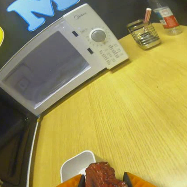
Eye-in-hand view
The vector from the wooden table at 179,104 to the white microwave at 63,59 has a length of 0.354 m.
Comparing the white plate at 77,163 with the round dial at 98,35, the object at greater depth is the round dial.
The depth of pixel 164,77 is 0.287 m.
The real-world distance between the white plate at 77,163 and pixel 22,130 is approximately 0.264 m.
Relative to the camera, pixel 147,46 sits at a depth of 0.437 m.
